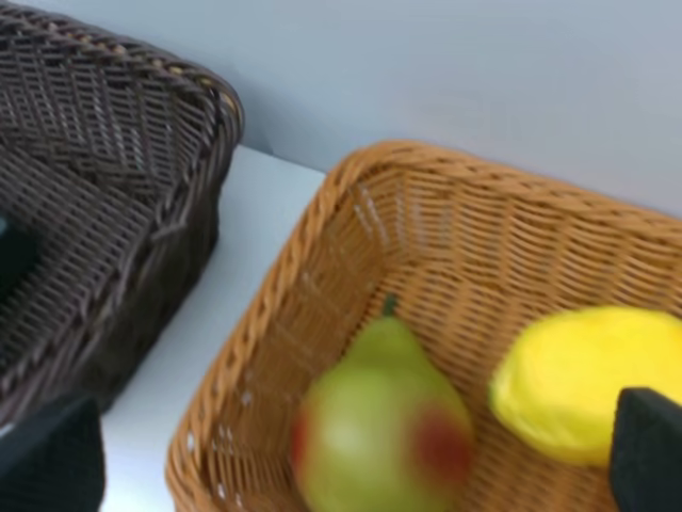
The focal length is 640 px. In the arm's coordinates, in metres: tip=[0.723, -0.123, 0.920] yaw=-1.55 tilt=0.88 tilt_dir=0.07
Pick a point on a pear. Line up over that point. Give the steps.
Pear: pixel (384, 417)
Where the gripper would land: (374, 507)
Offset right in the image ≈ 0.006 m
Offset up in the image ≈ 0.029 m
Image right, in the arm's axes = (cos(yaw), sin(yaw)) = (cos(-1.55), sin(-1.55)) = (0.021, -1.000)
Image up, in the arm's axes = (-sin(yaw), cos(yaw)) = (1.000, 0.021)
Move = offset right × image right + offset up × image up = 0.006 × (0.021, -1.000) + 0.029 × (1.000, 0.021) = (0.029, -0.005) m
Goal = tip + move = (0.723, -0.123) + (0.029, -0.005) = (0.752, -0.128) m
Length of the move = √(0.029² + (-0.005)²) = 0.029 m
Lined up to begin with (within 0.02 m)? 0.029 ≥ 0.02, so no
